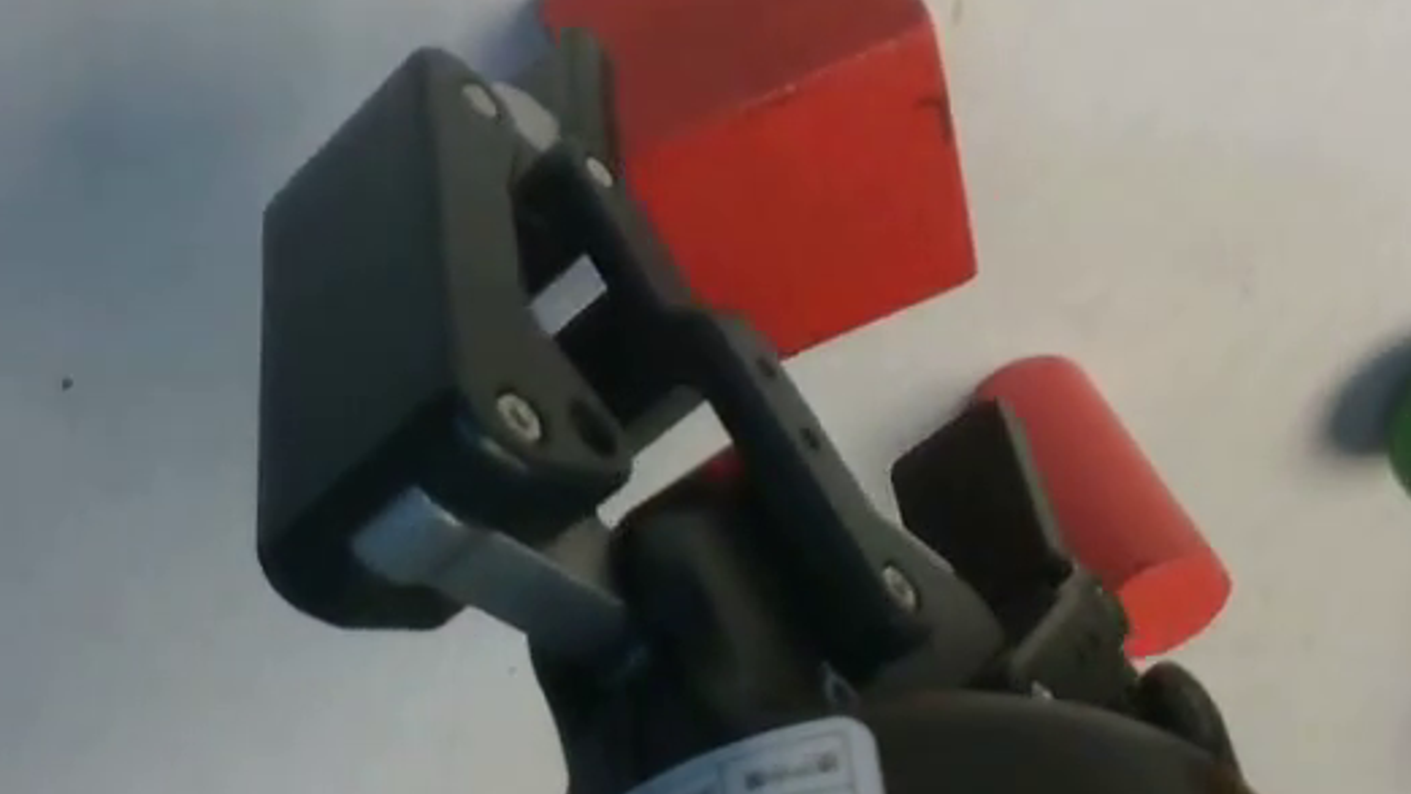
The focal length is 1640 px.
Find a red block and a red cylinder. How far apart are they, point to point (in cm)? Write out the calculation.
Red block: pixel (781, 79), depth ≈ 23.0 cm
Red cylinder: pixel (1130, 529), depth ≈ 31.6 cm
Gap across the image ≈ 10.1 cm
Depth gap = 31.6 - 23.0 = 8.6 cm
Distance = sqrt(gap across the image^2 + depth gap^2) = sqrt(10.1^2 + 8.6^2) = 13.3 cm
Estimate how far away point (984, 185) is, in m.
0.32
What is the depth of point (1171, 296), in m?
0.35
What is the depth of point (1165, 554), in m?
0.31
